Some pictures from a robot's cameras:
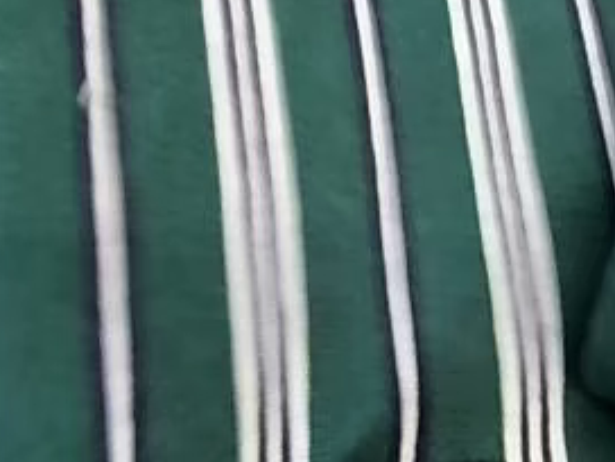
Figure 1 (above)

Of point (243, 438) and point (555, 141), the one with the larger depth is point (555, 141).
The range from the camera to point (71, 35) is 10.7 centimeters.
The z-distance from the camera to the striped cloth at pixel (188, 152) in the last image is 10.4 centimeters.
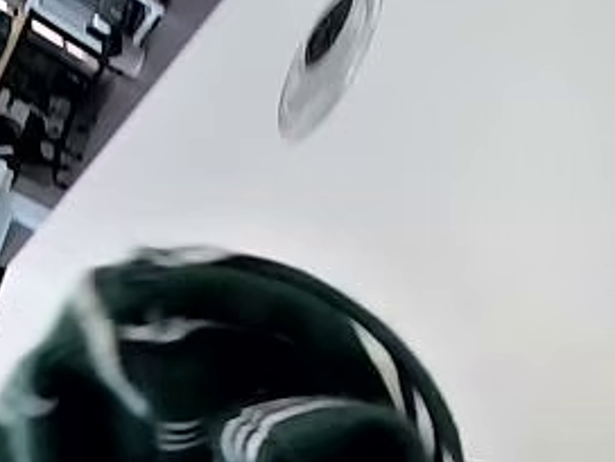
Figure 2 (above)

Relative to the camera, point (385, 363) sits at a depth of 8.9 centimeters.
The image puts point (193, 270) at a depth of 9.8 centimeters.
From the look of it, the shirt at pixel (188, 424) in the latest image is 9.5 centimeters from the camera.
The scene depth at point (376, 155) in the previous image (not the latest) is 10.8 centimeters.
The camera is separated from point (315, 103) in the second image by 32.3 centimeters.
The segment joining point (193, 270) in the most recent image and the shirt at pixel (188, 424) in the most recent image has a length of 2.1 centimeters.
